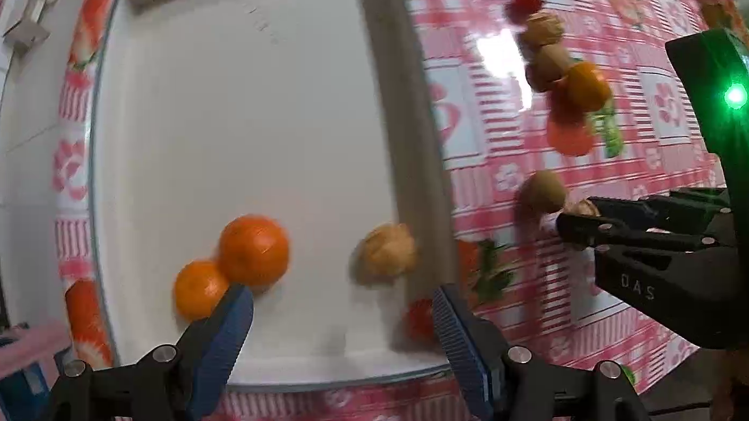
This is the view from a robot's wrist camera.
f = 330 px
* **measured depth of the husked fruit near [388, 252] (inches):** 7
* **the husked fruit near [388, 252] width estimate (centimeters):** 3
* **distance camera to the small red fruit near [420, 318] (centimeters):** 17
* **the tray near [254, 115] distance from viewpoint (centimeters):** 20
